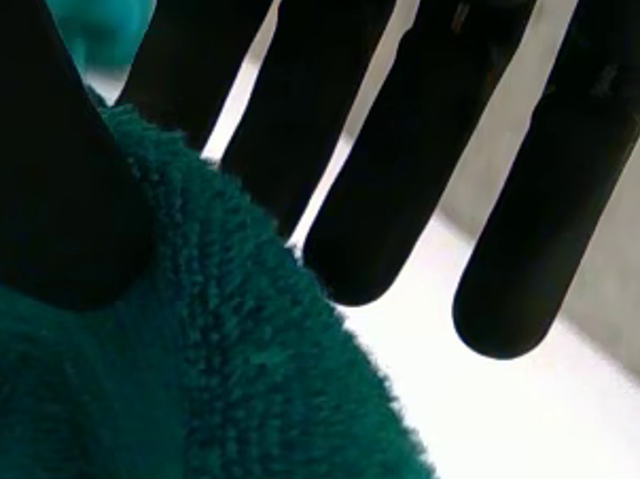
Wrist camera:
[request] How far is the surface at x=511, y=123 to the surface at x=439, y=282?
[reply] 15.5 centimetres
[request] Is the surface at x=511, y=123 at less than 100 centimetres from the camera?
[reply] Yes
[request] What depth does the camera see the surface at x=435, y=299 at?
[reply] 48.7 centimetres
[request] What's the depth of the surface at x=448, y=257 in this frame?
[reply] 55.2 centimetres
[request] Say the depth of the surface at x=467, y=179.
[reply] 62.7 centimetres
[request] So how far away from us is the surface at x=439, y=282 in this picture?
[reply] 51.1 centimetres
